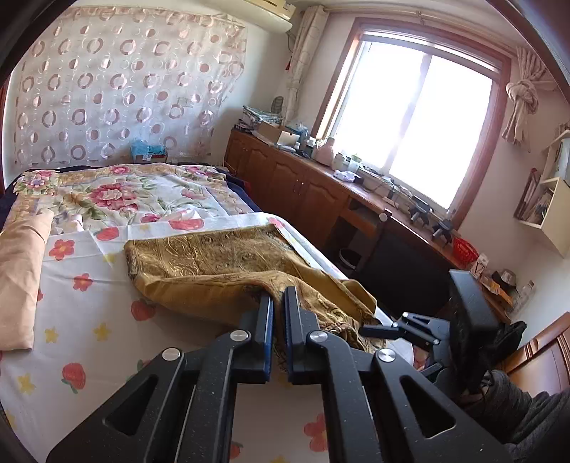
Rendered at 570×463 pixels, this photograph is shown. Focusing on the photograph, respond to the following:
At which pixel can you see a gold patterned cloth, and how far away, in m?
(217, 263), 0.330 m

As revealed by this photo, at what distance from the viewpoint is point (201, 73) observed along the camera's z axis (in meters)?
1.495

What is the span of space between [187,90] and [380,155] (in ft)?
5.902

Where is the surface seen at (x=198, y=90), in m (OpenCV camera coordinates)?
(-0.740, -1.380, 1.599)

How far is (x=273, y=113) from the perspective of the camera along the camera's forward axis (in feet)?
6.872

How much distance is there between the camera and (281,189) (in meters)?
1.761

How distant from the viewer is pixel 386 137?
1530mm

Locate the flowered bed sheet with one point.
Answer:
(81, 306)

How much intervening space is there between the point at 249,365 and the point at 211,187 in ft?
4.255

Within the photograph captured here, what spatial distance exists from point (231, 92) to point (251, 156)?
2.470ft

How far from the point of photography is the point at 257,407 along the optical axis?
7.42 inches

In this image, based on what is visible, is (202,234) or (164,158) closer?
(202,234)

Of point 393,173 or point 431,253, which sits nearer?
point 431,253

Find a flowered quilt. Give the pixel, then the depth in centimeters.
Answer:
(117,192), 85.8 centimeters

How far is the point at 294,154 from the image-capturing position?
5.799 ft

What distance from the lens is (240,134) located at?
2.020 metres

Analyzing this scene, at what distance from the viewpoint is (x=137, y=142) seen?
1520mm

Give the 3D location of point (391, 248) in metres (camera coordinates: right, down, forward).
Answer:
(0.446, 0.032, 0.795)

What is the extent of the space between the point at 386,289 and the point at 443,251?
1.853ft

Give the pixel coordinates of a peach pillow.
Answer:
(19, 277)
